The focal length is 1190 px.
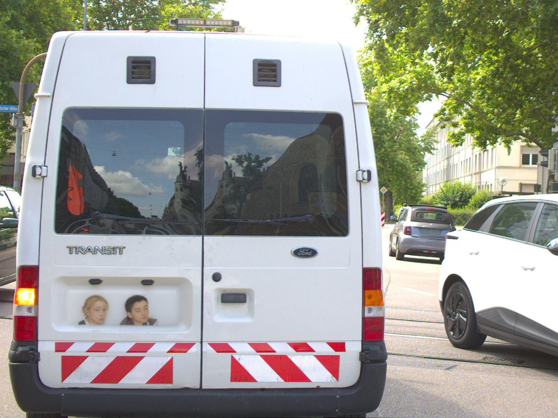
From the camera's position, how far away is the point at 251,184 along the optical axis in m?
8.47

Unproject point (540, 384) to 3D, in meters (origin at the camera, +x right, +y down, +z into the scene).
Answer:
(2.10, 1.40, 9.60)

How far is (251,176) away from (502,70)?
4875 cm

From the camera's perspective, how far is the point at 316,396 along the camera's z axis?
595 cm

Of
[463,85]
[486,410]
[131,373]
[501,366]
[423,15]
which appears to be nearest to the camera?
[131,373]

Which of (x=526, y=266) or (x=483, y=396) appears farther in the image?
(x=526, y=266)

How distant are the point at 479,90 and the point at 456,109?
2.49 metres

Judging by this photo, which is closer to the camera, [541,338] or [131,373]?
[131,373]

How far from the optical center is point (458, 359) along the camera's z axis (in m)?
10.8

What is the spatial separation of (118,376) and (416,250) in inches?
1018

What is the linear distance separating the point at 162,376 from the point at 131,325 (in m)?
0.30

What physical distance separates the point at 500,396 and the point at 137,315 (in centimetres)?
388

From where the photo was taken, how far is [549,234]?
10.6 meters

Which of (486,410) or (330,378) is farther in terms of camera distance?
(486,410)

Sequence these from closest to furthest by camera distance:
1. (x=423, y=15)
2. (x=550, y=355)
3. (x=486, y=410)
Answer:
(x=486, y=410), (x=550, y=355), (x=423, y=15)

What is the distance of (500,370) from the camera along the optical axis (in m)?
10.2

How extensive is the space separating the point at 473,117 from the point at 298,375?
6032 centimetres

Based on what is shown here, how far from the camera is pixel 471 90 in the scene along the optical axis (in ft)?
191

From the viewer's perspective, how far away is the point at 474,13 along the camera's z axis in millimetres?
35917

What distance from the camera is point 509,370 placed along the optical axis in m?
10.2

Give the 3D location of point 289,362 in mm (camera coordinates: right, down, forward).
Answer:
(54, 752, 5903)

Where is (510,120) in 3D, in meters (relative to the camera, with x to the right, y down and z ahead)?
(11.00, -4.22, 56.72)

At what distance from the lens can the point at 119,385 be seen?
5891 mm
